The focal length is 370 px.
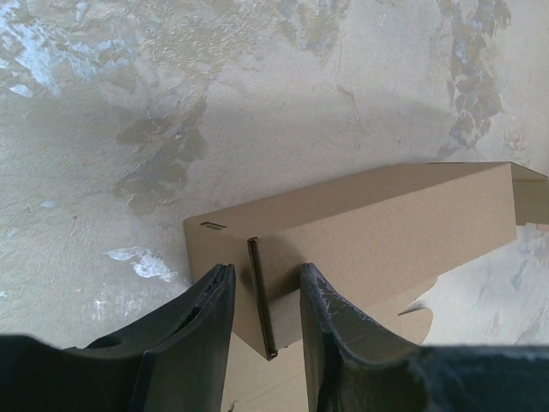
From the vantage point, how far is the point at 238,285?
15.6 centimetres

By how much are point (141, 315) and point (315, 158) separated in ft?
0.491

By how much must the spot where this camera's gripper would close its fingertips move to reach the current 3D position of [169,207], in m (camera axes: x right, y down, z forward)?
(-0.056, -0.026, 0.062)

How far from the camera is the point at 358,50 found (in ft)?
0.865

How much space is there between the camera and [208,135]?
0.216 meters

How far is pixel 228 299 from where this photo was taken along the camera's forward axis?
127 mm

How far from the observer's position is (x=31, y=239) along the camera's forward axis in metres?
0.178

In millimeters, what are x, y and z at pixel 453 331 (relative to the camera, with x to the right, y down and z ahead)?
(198, 139, 399)

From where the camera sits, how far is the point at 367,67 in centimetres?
27.1

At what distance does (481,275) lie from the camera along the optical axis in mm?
410

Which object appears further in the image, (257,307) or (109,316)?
(109,316)

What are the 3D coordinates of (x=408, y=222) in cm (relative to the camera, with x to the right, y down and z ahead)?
(6.5, 0.8, 17.7)

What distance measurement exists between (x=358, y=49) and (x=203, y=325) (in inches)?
9.35

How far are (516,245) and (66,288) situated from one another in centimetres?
48.0

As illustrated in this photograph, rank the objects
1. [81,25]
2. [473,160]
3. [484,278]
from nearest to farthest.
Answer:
[81,25], [473,160], [484,278]

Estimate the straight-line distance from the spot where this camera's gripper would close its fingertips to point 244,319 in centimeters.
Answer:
2.5

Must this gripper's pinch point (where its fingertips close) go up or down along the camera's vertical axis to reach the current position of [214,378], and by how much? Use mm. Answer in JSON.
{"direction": "down", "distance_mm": 23}

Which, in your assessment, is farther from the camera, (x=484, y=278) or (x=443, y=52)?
(x=484, y=278)

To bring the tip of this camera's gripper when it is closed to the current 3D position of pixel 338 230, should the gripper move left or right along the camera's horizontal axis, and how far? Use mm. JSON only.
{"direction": "right", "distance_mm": 31}

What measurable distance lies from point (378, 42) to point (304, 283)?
0.222 metres

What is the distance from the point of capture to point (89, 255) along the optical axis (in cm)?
19.3

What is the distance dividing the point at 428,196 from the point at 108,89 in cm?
16.9

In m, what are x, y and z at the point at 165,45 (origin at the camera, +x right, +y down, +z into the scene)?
(-0.057, -0.085, 0.195)

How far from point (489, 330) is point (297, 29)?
1.381 feet

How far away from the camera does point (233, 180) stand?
0.751 ft

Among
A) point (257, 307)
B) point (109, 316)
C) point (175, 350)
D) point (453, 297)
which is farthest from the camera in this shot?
point (453, 297)

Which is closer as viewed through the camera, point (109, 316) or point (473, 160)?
point (109, 316)
